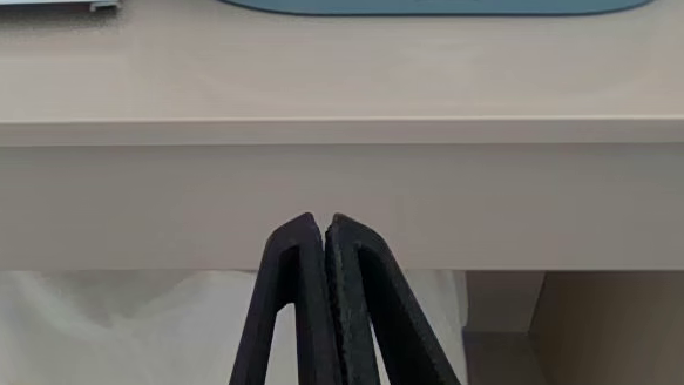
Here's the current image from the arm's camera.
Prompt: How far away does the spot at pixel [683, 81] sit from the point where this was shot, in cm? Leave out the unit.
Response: 43

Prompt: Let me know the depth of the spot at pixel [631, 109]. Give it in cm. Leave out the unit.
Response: 40

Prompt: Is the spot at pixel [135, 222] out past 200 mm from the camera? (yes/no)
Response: Yes.

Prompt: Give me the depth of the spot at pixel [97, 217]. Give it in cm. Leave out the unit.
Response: 40

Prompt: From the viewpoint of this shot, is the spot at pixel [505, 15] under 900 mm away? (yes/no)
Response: Yes.

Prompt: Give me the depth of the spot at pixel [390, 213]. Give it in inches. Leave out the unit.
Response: 16

